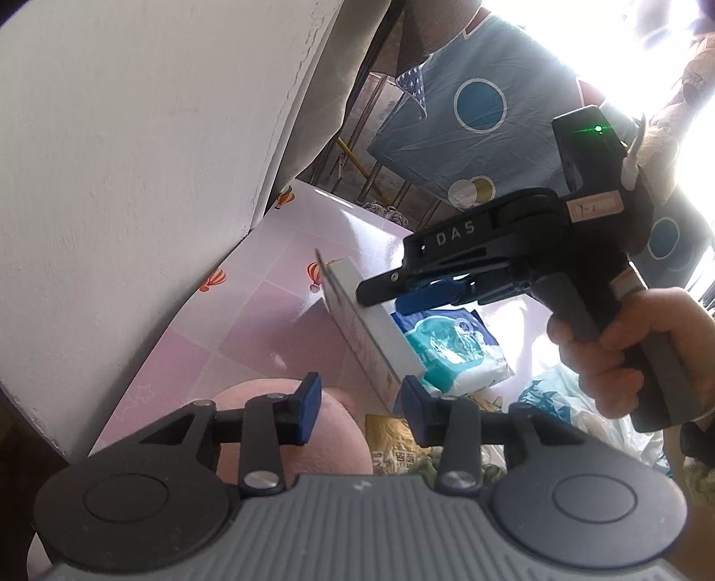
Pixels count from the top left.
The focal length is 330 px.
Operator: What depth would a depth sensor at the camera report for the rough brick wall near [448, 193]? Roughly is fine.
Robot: I don't see the rough brick wall anywhere in the frame.
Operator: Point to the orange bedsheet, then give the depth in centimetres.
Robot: I can't tell, because I don't see any orange bedsheet.
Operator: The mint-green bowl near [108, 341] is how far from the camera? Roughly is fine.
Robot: I can't tell, because I don't see any mint-green bowl.
Operator: Locate the yellow printed packet and estimate the distance from the camera (centimetres).
Robot: [393, 442], 20cm
Operator: Point to the plain white wall.
Robot: [133, 156]
